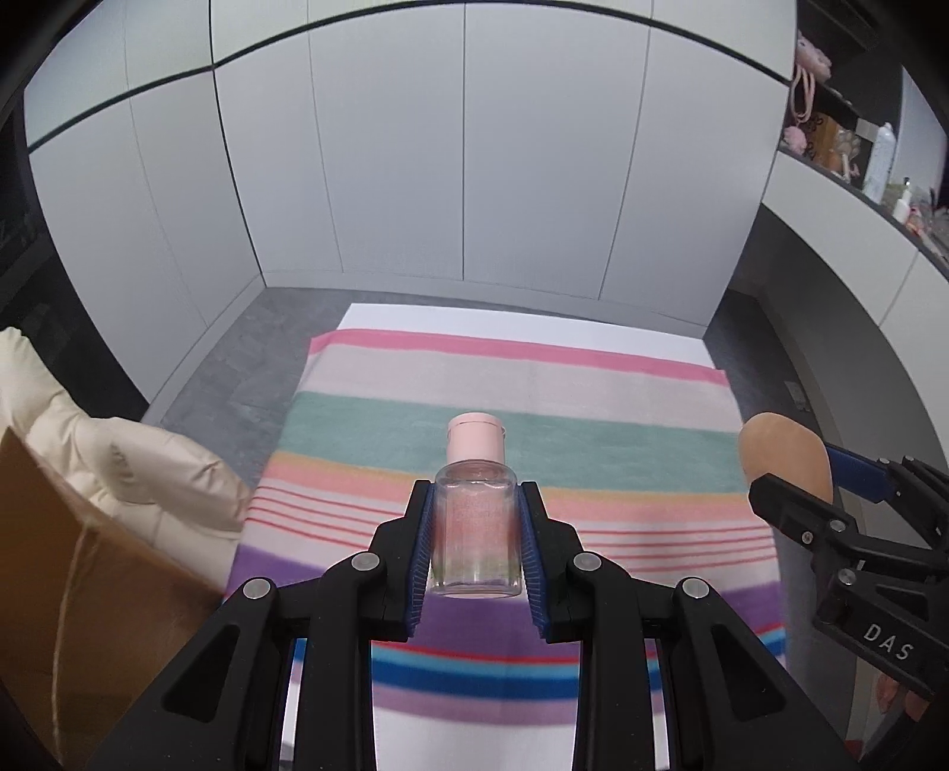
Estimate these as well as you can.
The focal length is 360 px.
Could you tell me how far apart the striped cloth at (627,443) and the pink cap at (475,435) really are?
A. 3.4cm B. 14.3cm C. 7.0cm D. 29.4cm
D
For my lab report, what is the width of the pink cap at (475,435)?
1.9cm
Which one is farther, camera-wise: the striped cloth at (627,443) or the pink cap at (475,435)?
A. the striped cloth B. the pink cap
A
